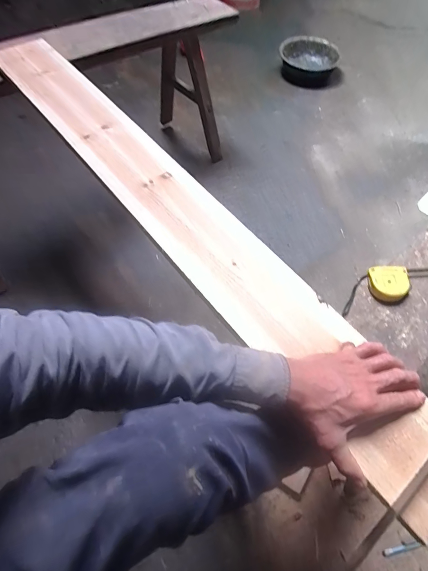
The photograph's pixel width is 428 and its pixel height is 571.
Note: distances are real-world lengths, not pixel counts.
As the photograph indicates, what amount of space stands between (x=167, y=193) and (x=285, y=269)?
0.818 ft

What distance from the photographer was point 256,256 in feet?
1.703

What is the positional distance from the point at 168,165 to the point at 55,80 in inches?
15.13

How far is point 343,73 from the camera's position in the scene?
178.7cm

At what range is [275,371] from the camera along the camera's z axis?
367 millimetres

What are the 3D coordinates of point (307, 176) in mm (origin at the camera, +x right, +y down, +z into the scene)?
(394, -451, 1398)

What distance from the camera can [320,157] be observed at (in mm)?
1486

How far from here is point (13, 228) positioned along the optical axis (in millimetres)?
1277

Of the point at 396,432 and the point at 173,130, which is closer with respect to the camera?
the point at 396,432

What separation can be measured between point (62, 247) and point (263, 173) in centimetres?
79.5

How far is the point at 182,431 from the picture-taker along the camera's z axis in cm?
28.6

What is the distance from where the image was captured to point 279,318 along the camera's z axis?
47.5 centimetres

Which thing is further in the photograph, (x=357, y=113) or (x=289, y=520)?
(x=357, y=113)

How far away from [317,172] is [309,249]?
0.455 meters

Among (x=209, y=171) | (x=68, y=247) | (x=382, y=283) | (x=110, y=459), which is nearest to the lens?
(x=110, y=459)

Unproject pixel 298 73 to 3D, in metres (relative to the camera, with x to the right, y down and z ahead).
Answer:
(0.461, -1.135, 1.811)

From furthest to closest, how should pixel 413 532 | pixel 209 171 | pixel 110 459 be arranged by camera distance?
pixel 209 171 > pixel 413 532 > pixel 110 459

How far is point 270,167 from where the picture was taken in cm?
139.4

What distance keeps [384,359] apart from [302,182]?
1094mm

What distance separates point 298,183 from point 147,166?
0.886 metres

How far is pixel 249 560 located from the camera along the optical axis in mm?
724

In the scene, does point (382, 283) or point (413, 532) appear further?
point (382, 283)

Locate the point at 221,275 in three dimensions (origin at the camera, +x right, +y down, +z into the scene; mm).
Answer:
(14, -14, 505)
